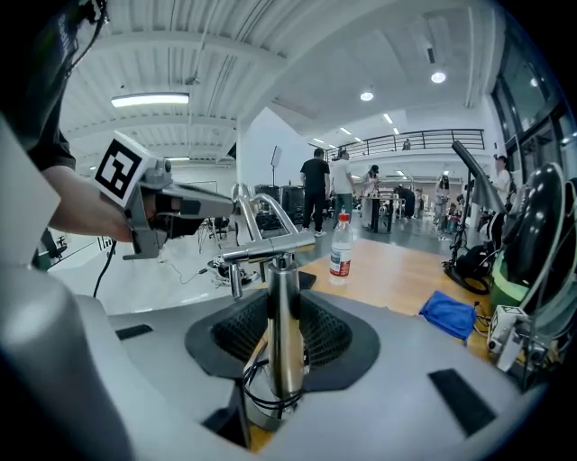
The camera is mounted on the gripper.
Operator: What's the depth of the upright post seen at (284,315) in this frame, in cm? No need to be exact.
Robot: 9 cm
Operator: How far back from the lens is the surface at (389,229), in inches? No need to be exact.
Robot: 104 in
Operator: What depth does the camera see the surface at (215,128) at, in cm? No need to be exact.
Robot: 268 cm
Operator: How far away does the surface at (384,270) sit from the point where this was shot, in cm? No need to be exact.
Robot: 45 cm
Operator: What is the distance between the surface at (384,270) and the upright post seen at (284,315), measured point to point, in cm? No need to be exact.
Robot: 54 cm
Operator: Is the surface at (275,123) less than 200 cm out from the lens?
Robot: no
